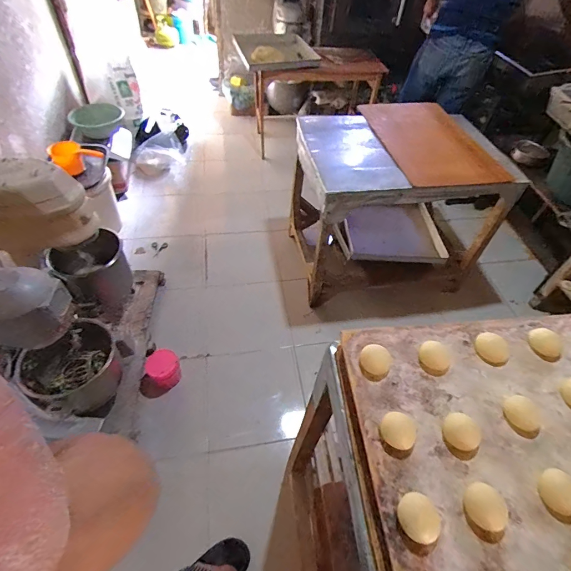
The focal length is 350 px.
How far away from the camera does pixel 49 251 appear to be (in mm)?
1338

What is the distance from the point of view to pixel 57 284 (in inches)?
39.61

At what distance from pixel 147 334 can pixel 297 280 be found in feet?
2.537

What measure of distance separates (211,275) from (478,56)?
2.042m

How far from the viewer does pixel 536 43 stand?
6.238 ft

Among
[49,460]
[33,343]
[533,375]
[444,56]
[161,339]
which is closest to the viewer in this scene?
[49,460]

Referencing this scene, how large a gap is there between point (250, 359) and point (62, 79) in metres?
2.180

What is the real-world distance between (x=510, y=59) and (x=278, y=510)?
2.602m

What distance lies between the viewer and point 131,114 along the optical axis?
245.7cm

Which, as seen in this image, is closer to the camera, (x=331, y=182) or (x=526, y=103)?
(x=331, y=182)

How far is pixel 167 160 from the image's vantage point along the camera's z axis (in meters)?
2.603

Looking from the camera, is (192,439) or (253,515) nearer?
(253,515)

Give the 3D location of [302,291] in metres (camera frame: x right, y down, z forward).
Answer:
(0.091, 0.026, 1.848)

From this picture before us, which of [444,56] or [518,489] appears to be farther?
[444,56]

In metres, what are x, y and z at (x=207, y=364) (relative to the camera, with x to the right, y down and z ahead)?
(-0.364, 0.364, 1.675)

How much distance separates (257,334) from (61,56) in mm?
2156

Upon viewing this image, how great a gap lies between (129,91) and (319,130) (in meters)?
1.653

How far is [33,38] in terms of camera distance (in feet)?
5.916

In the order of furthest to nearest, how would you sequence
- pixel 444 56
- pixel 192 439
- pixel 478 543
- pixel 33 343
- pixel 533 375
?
1. pixel 444 56
2. pixel 192 439
3. pixel 33 343
4. pixel 533 375
5. pixel 478 543

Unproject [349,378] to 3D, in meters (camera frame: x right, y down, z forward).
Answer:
(0.105, 0.151, 0.581)

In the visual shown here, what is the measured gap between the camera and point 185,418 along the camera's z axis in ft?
5.095

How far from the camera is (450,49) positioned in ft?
6.565

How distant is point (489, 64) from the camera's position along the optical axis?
201.6cm
